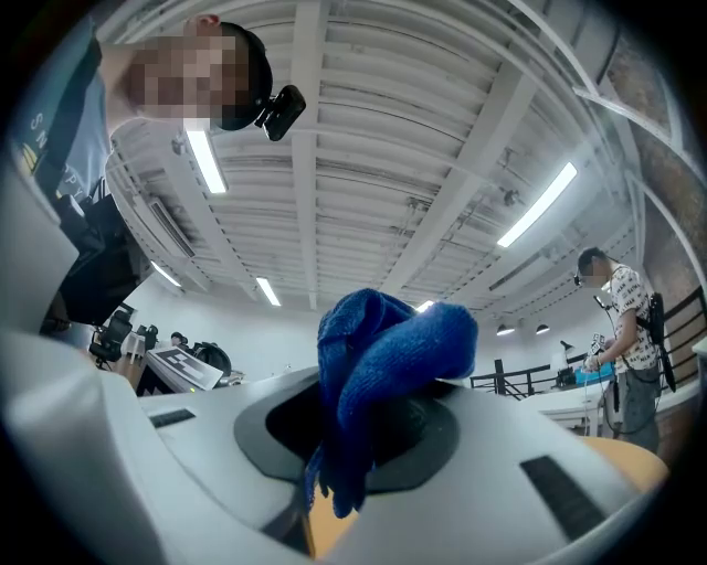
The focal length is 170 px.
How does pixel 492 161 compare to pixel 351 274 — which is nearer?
pixel 492 161

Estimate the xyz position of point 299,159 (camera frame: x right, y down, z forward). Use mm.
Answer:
(-484, -1108, 1287)

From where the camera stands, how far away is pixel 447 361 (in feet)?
0.21

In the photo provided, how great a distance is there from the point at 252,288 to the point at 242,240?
1.46 meters

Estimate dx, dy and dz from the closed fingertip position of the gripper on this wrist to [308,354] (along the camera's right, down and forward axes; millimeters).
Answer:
(-968, 1565, 3328)

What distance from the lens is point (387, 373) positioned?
2.56 inches

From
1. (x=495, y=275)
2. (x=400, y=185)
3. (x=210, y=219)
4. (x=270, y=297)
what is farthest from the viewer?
(x=270, y=297)

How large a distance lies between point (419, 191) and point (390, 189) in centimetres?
33.3

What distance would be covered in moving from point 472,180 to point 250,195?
251.3cm

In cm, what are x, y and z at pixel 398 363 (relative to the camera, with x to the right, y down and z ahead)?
(1.9, 3.5, 6.5)

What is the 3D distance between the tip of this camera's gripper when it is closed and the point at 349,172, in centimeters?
188.0

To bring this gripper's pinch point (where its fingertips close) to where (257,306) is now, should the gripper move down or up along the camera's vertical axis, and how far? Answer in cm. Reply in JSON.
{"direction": "down", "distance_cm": 55.7}

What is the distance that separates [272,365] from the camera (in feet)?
10.37

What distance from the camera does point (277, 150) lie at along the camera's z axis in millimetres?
1372

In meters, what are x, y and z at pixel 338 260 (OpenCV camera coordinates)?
(-0.255, -0.352, 2.883)

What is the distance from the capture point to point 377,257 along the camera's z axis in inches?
107.65

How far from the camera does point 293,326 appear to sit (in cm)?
368.3

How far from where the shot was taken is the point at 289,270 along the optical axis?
3.29 meters

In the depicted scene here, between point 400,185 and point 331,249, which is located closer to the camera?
point 400,185

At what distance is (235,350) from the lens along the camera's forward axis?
313.5 cm

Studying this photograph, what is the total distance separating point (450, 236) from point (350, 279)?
77.04 inches

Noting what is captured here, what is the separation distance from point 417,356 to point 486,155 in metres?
1.81

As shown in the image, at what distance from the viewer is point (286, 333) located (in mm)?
3567

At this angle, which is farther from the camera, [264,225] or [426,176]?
[264,225]

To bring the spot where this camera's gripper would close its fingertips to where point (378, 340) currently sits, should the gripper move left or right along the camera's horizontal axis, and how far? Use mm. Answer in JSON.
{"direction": "right", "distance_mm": 19}

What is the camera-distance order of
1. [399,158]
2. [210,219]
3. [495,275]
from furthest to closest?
[495,275], [210,219], [399,158]

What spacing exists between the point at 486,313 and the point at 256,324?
5754mm
